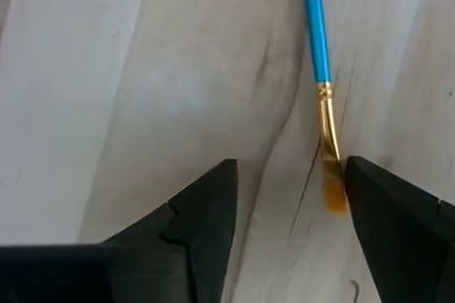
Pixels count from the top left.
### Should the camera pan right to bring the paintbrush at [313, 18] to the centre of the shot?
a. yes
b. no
a

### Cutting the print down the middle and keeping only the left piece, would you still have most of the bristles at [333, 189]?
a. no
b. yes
a

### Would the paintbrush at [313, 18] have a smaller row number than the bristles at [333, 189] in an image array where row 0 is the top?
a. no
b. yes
b

